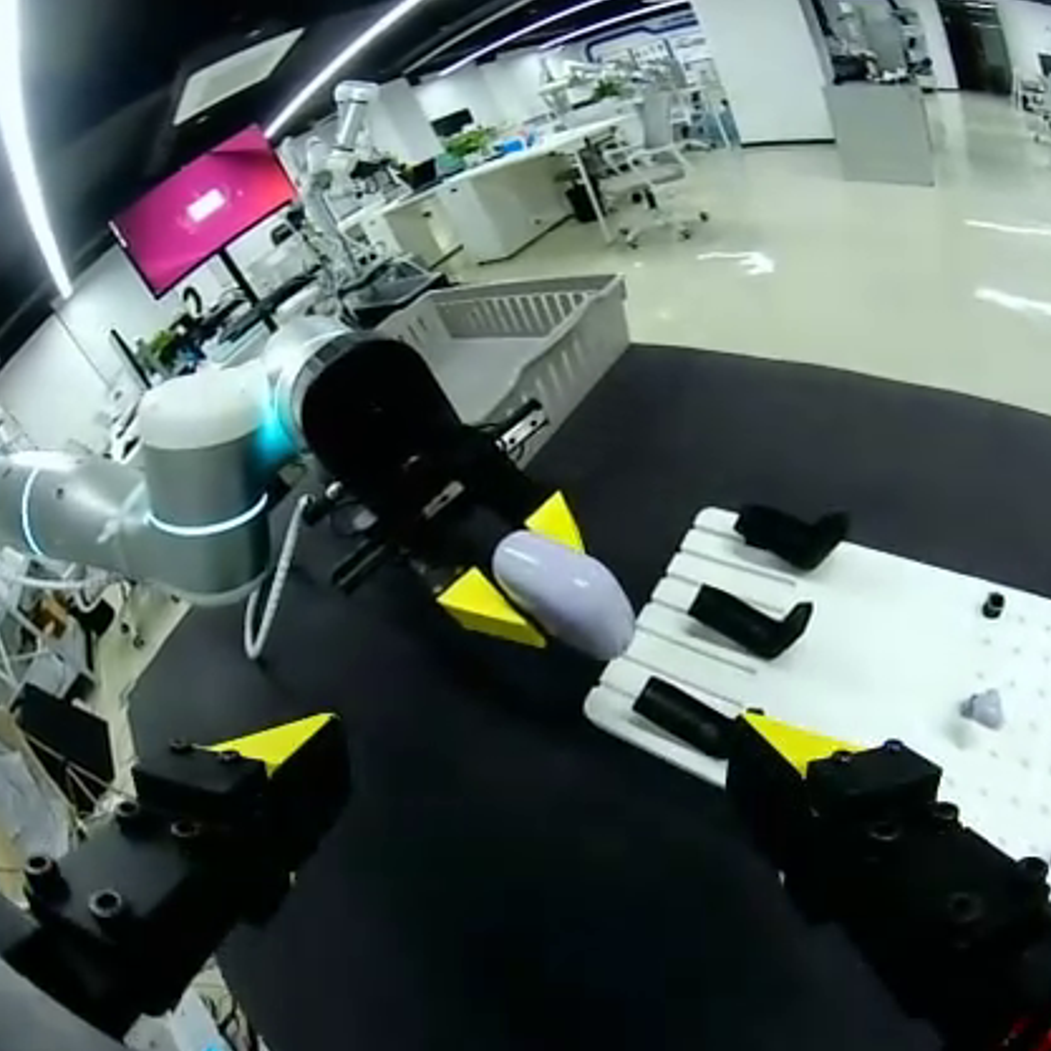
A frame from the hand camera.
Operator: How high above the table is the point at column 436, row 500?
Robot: 12.9 centimeters
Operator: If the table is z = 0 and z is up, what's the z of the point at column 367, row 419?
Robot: 17.3 centimeters
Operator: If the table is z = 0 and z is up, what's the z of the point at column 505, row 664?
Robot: 0.0 centimeters
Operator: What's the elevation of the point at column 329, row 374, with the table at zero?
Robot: 20.0 centimeters
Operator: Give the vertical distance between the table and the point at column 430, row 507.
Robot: 12.9 centimeters
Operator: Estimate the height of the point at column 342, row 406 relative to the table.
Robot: 18.4 centimeters
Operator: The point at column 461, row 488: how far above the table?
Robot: 12.7 centimeters
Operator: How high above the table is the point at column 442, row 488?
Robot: 13.1 centimeters
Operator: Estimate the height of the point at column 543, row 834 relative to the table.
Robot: 0.0 centimeters
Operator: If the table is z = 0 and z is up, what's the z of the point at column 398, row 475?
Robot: 14.4 centimeters
